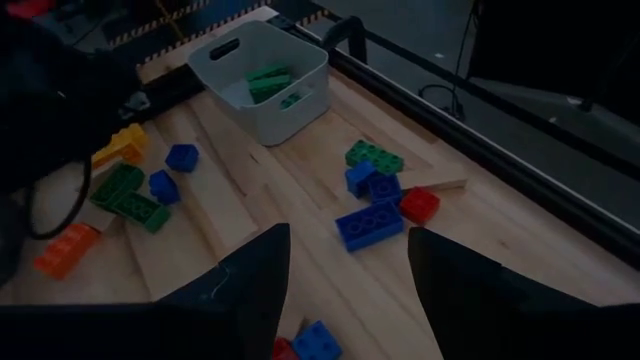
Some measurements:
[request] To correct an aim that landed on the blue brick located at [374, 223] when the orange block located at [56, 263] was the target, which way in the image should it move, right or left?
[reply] Left.
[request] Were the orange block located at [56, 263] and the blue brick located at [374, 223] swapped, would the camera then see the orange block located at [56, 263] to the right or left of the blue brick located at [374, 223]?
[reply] Right.
